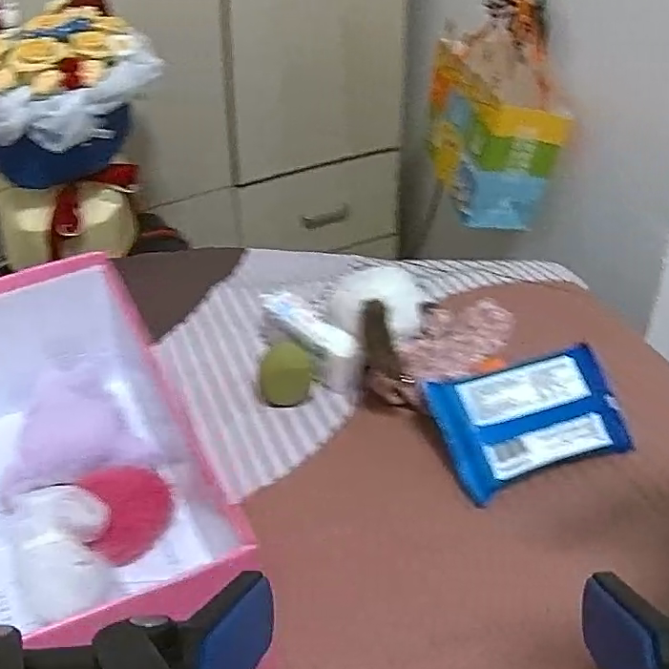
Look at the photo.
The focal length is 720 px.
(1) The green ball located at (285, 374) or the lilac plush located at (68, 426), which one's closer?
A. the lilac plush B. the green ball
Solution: A
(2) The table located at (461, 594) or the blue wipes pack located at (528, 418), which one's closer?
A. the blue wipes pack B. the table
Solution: B
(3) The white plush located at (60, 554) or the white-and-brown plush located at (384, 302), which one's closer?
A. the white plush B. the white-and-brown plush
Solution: A
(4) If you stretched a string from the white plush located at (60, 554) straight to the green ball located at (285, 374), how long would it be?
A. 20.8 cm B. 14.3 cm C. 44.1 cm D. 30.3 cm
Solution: A
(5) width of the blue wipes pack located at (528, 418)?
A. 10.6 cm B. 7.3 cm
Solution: B
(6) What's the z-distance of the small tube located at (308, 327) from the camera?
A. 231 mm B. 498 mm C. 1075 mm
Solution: B
